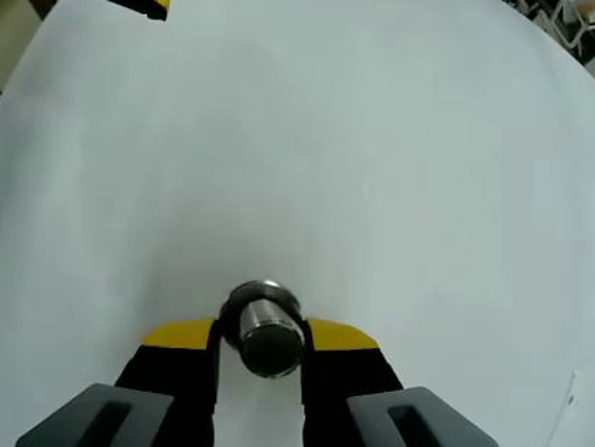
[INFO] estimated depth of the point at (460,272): 167 millimeters
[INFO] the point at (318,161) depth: 161 millimeters
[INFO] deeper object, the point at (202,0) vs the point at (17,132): the point at (202,0)
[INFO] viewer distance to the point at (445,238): 169 millimeters
